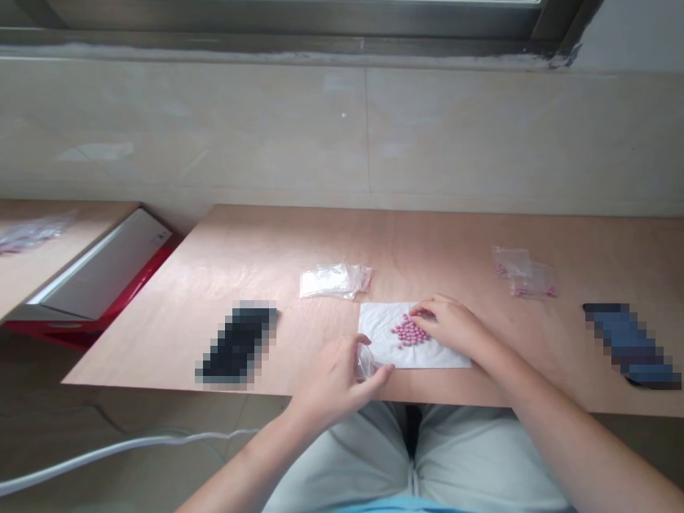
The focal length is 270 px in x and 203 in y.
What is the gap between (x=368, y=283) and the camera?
51.0 centimetres

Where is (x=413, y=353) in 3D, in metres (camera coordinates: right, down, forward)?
(0.115, 0.204, 0.413)

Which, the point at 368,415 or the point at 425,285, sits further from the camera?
the point at 425,285

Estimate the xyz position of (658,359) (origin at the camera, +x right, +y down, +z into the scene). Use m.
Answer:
(0.463, 0.203, 0.324)

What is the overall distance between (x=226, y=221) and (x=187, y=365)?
40.6 cm

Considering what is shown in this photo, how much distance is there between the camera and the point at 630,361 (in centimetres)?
33.4

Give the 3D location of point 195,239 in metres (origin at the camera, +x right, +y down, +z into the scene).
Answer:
(-0.318, -0.052, 0.657)

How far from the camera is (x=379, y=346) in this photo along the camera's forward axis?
0.430 m

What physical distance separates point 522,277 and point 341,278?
1.166 feet

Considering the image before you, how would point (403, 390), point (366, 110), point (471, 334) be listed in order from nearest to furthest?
1. point (471, 334)
2. point (403, 390)
3. point (366, 110)

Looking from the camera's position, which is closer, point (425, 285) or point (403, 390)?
point (403, 390)

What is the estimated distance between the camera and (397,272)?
1.730 feet

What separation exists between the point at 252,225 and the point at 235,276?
179 mm

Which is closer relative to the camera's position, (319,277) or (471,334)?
(471,334)

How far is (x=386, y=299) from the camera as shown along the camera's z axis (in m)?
0.486

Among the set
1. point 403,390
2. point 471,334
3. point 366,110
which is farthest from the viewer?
point 366,110

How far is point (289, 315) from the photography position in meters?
0.498

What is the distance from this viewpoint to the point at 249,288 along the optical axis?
0.548 m

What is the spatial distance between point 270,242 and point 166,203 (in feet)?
1.125

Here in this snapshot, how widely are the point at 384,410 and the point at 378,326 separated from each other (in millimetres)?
179

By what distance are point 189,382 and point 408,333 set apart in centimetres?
33.4

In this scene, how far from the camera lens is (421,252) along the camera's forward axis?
1.822 ft

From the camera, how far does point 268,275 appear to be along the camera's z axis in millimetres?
562
